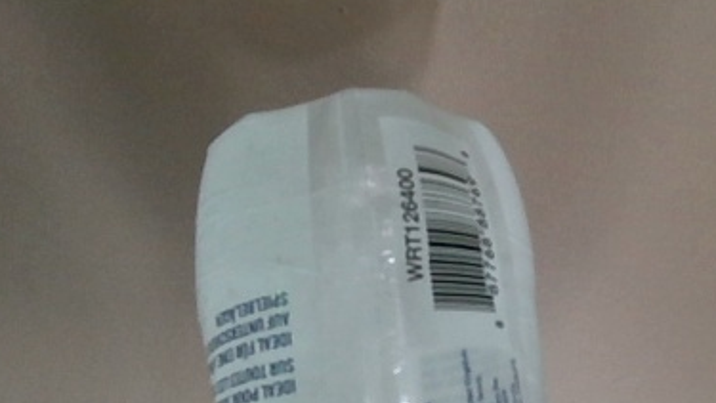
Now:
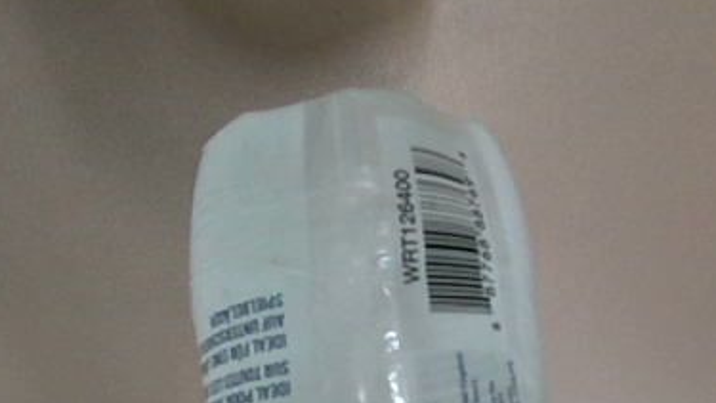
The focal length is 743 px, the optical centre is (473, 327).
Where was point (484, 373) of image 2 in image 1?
[487, 370]
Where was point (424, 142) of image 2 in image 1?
[427, 141]
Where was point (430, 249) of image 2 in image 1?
[434, 247]
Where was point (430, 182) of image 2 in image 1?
[433, 181]
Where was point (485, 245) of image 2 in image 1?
[488, 243]
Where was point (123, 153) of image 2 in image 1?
[125, 152]
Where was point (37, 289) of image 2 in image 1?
[39, 289]
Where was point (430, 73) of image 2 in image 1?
[432, 71]
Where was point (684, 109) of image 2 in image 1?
[687, 107]
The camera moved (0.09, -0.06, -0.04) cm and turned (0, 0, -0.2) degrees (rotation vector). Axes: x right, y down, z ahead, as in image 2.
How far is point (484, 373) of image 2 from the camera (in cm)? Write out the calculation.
Same point in image 1: (487, 370)
Lens distortion: small
Corrected for the turn = (487, 370) rotated by (0, 0, 0.2) degrees = (487, 370)
Shift in x = 487 - 484 = 3 px, too small to triangulate
Depth by eye ≈ 13.2 cm
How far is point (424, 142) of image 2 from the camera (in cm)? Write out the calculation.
Same point in image 1: (427, 141)
Lens distortion: small
Corrected for the turn = (427, 141) rotated by (0, 0, 0.2) degrees = (428, 141)
Shift in x = 428 - 424 = 4 px, too small to triangulate
Depth by eye ≈ 13.6 cm
